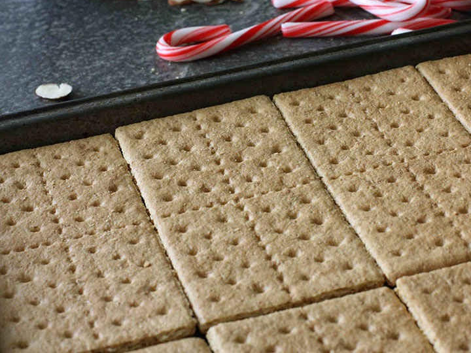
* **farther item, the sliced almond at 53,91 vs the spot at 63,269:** sliced almond at 53,91
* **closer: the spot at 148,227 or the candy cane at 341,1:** spot at 148,227
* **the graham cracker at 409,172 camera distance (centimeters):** 48.5
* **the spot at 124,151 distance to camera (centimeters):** 49.7
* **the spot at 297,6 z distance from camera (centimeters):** 60.3
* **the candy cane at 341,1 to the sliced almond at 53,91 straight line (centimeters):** 15.3
